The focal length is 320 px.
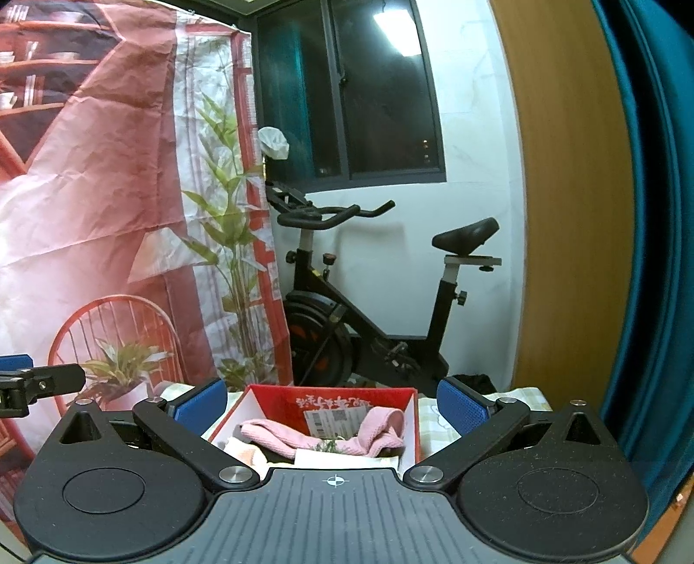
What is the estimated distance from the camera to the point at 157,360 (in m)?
0.79

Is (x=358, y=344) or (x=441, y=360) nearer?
(x=441, y=360)

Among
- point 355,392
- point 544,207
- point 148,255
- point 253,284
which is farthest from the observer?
point 253,284

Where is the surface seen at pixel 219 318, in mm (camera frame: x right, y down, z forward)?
(-365, 49, 1009)

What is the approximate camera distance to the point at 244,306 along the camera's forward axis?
3.652 feet

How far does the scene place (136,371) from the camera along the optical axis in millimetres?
733

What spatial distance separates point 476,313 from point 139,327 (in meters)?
1.29

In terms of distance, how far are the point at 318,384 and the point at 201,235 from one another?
0.88m

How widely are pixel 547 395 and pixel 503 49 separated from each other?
0.90 metres

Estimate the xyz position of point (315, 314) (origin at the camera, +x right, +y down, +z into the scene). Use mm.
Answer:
(-70, 46, 1346)

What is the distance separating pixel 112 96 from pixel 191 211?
43.0 centimetres

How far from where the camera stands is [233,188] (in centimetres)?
101.3

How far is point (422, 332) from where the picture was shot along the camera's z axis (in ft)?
4.81

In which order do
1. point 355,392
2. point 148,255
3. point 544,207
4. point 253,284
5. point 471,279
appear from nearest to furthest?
point 355,392
point 544,207
point 148,255
point 253,284
point 471,279

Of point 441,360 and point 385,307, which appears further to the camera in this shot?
point 385,307

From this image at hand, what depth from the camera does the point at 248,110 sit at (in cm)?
102.1

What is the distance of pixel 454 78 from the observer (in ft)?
3.48

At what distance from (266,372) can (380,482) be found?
1225mm

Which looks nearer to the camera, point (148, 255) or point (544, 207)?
point (544, 207)

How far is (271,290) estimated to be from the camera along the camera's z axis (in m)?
1.23

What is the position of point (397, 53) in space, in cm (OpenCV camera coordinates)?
(32.1, -122.9, 122.4)

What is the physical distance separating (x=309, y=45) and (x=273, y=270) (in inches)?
53.98

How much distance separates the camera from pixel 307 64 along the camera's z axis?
147.6 cm
